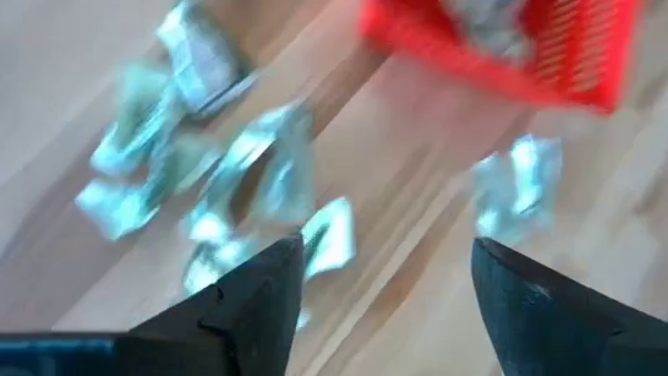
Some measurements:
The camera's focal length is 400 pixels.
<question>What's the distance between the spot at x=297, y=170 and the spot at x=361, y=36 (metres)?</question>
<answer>Around 0.084 m.</answer>
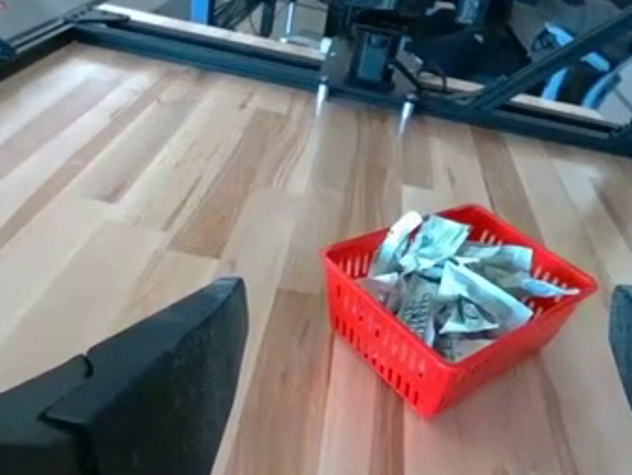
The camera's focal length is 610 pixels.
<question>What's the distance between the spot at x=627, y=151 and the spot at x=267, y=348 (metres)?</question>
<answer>Around 0.612 m.</answer>
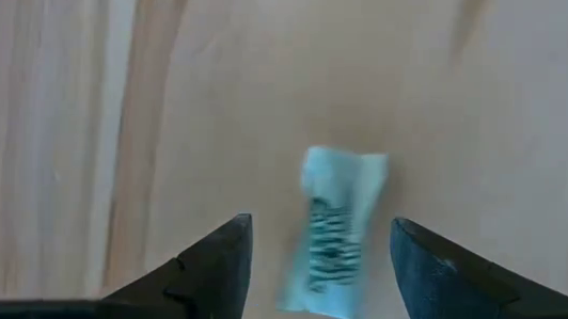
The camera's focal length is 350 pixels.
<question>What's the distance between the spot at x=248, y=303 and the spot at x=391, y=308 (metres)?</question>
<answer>Around 0.056 m.</answer>
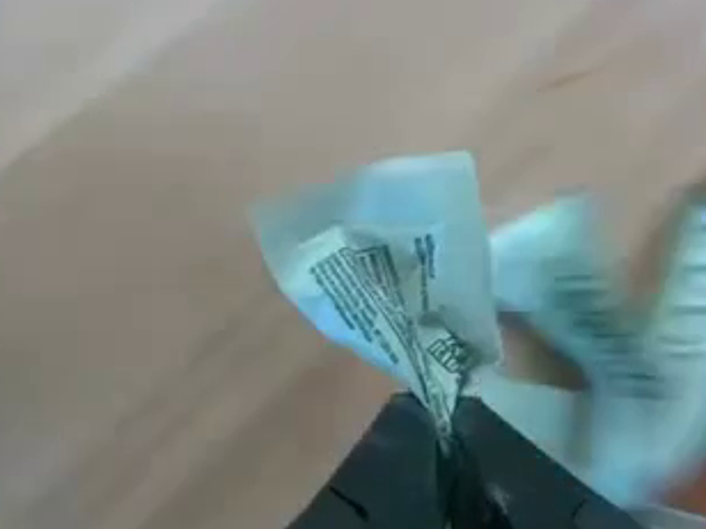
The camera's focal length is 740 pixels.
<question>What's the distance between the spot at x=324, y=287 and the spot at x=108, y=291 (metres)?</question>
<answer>Around 0.044 m.</answer>
